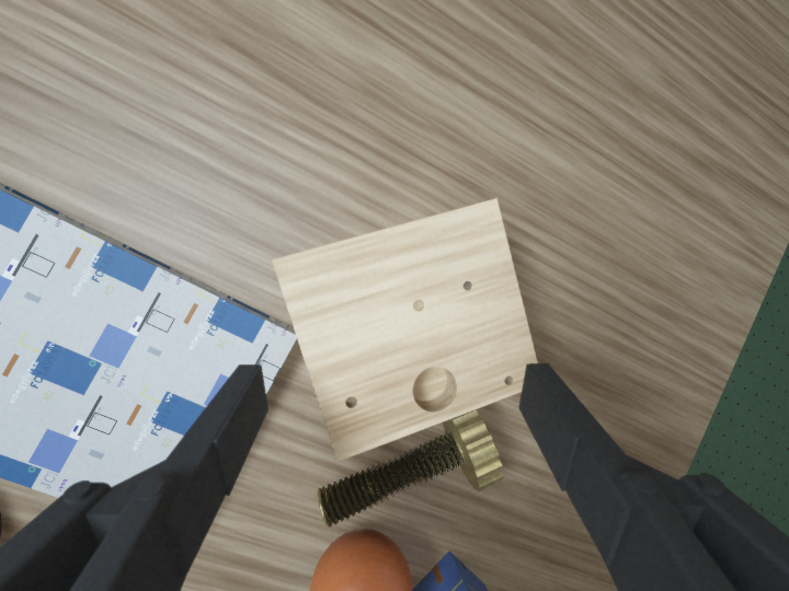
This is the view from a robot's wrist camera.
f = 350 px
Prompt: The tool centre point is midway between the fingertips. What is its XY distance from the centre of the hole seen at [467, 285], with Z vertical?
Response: approximately 0.05 m

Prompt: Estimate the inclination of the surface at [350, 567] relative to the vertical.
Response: approximately 26 degrees

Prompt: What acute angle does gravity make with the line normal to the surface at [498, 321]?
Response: approximately 0 degrees

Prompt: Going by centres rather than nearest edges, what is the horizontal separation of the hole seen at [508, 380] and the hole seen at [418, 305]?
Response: approximately 0.05 m

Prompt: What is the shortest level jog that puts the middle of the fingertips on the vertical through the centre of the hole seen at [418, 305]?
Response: approximately 0.03 m

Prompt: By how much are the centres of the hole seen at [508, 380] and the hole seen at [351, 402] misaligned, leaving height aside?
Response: approximately 0.07 m

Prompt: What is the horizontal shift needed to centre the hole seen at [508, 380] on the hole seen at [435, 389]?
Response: approximately 0.03 m

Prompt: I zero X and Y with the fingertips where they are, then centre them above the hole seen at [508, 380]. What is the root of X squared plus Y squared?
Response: approximately 0.06 m

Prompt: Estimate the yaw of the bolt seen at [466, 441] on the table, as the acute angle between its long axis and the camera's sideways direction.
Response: approximately 19 degrees

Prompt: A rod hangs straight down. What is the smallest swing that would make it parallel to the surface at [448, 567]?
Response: approximately 0 degrees

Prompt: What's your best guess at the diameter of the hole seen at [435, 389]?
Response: approximately 0.02 m

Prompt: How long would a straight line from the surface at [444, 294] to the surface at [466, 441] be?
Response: approximately 0.08 m

